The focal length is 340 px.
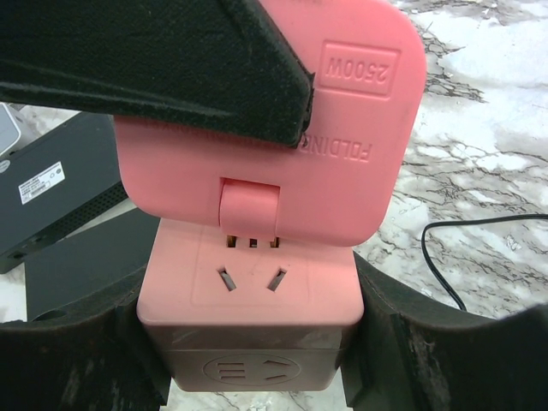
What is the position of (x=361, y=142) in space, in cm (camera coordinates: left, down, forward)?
(-1.7, -1.3, 6.9)

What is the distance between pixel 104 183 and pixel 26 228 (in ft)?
0.26

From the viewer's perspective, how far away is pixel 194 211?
0.269 ft

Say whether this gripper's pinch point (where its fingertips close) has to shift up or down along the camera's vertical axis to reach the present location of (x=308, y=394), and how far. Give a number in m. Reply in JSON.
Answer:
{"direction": "down", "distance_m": 0.106}

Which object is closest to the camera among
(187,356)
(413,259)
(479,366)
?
(479,366)

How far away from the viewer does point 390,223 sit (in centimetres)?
25.1

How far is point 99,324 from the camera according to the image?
7.0 centimetres

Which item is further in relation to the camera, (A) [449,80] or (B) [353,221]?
(A) [449,80]

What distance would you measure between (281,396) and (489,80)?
11.55 inches

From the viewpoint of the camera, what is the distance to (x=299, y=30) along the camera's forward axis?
60mm

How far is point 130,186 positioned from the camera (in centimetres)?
8.0

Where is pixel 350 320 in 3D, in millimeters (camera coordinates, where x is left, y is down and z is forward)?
(-19, 29, 86)

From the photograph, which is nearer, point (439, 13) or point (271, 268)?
point (271, 268)

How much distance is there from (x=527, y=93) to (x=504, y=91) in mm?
16

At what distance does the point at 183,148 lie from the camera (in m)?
0.07

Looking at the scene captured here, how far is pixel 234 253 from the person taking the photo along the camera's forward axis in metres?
0.10

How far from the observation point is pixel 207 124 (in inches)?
2.43

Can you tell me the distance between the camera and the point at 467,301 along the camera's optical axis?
0.731 ft

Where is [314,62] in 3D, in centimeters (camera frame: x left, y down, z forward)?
(-0.7, -2.7, 6.3)

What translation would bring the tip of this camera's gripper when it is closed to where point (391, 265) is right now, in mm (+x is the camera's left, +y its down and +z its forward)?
(-88, 22, 91)

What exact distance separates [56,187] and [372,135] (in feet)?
1.04

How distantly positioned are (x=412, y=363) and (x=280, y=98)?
54 mm

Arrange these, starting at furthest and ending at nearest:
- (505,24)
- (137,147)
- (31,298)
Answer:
(505,24) → (31,298) → (137,147)

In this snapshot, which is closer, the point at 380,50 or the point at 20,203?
the point at 380,50

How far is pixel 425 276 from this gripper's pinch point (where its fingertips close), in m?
0.14

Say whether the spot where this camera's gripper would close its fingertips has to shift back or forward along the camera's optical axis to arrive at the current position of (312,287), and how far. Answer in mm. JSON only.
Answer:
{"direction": "back", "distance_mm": 59}
